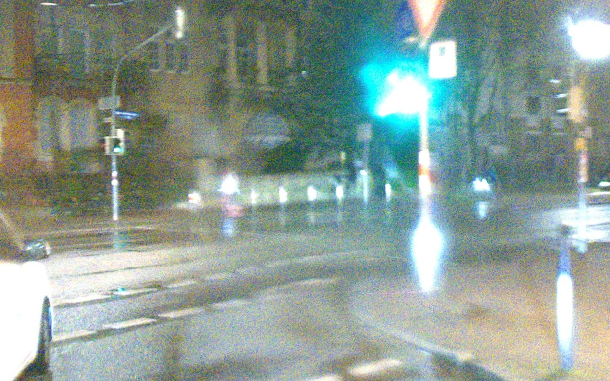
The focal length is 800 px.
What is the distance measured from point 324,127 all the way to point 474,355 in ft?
134

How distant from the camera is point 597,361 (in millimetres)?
6082

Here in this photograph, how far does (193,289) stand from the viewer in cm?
1092

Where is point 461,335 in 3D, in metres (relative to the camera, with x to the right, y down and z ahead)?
(1.44, 1.28, 7.31)

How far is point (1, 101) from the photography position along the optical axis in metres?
34.4

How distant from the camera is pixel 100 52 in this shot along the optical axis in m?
40.1

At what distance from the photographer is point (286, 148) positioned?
4137cm

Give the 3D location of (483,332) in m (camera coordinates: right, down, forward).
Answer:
(1.67, 1.27, 7.39)

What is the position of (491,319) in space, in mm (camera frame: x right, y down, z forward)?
(1898, 1250, 8038)

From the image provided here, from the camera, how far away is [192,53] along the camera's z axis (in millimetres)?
40909

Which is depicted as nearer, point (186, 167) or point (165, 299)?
point (165, 299)

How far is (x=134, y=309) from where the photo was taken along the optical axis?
9.59 m

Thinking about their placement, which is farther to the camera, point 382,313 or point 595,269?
point 595,269

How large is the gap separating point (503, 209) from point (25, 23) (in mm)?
23853

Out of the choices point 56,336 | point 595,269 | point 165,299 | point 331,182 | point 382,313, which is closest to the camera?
point 56,336

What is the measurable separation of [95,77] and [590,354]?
3214 cm

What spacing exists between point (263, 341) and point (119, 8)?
33082 millimetres

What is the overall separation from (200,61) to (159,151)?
7862mm

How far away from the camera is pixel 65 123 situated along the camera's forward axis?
120ft

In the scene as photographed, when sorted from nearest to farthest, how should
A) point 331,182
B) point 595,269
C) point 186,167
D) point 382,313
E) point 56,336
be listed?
1. point 56,336
2. point 382,313
3. point 595,269
4. point 186,167
5. point 331,182

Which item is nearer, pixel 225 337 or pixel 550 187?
pixel 225 337

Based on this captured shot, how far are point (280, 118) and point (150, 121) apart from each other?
26.7ft

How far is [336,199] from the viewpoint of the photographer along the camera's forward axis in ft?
129
